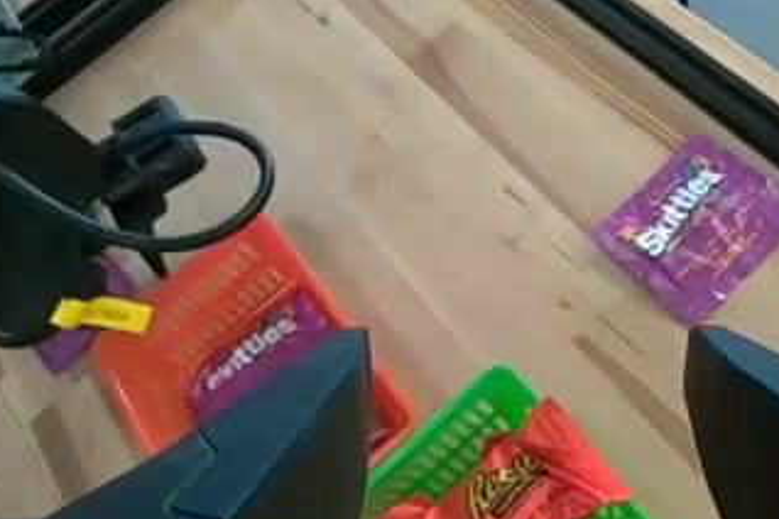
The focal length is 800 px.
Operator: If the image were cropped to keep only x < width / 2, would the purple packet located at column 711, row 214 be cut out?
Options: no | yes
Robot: yes
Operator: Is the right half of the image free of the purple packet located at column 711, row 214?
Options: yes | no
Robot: no
